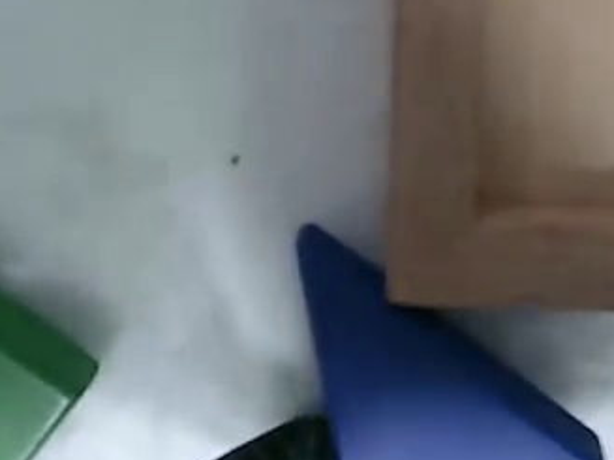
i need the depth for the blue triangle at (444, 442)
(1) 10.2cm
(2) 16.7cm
1

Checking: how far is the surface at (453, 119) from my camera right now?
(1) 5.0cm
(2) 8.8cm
2

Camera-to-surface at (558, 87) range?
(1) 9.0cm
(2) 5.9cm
1

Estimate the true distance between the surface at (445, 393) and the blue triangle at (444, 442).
0.7cm

